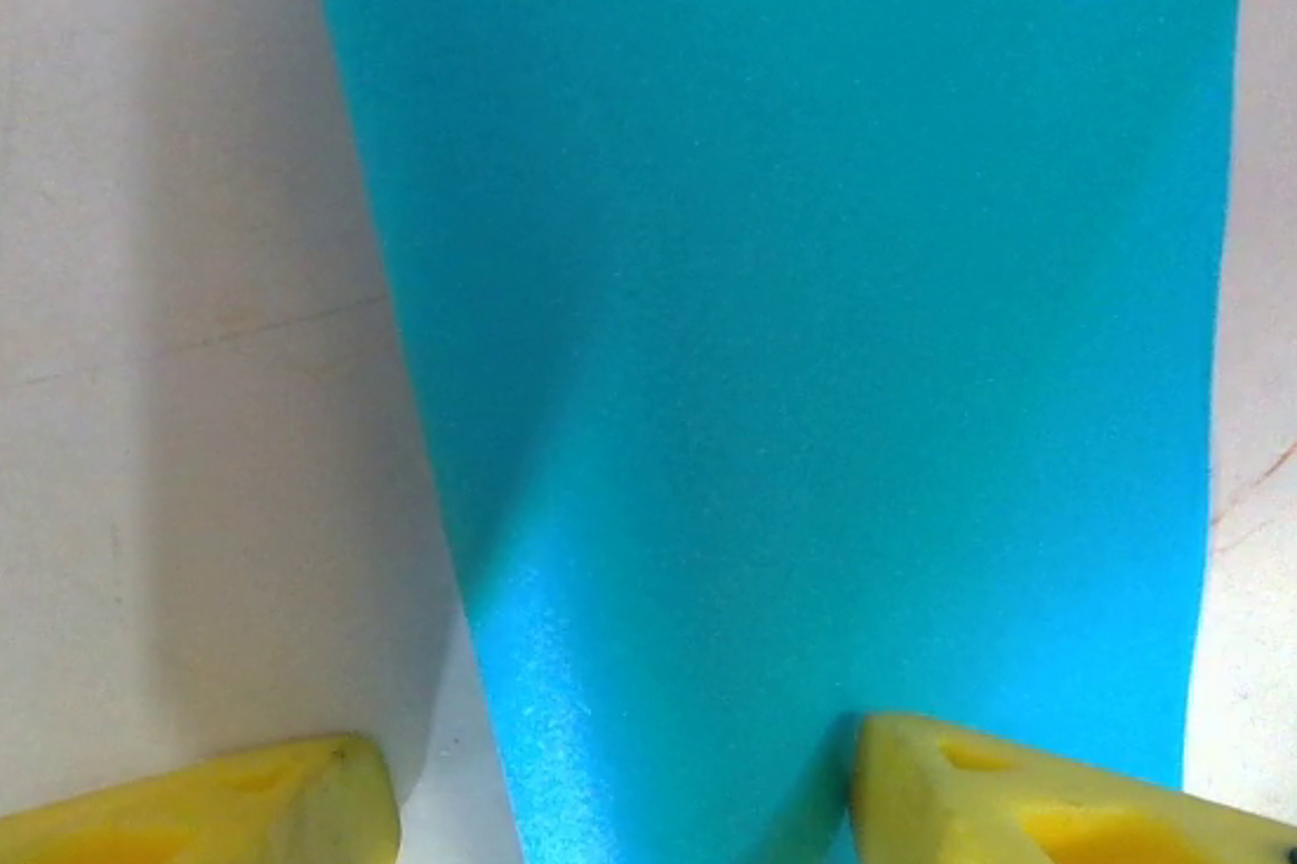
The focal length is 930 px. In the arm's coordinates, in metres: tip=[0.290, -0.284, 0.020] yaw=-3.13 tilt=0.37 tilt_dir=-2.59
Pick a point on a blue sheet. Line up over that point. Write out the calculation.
Blue sheet: pixel (799, 173)
Spot straight below the gripper: (598, 762)
Gap right in the image ≈ 0.019 m
Gap up in the image ≈ 0.058 m
Image right, in the arm's axes = (cos(yaw), sin(yaw)) = (cos(-3.13), sin(-3.13)) = (-1.000, -0.012)
Image up, in the arm's axes = (-sin(yaw), cos(yaw)) = (0.012, -1.000)
Move = gap right × image right + gap up × image up = 0.019 × (-1.000, -0.012) + 0.058 × (0.012, -1.000) = (-0.018, -0.058) m
Goal = tip + move = (0.290, -0.284) + (-0.018, -0.058) = (0.272, -0.342) m
Distance to move = √((-0.018)² + (-0.058)²) = 0.061 m
Lined up before moving (within 0.02 m)? 0.061 ≥ 0.02, so no
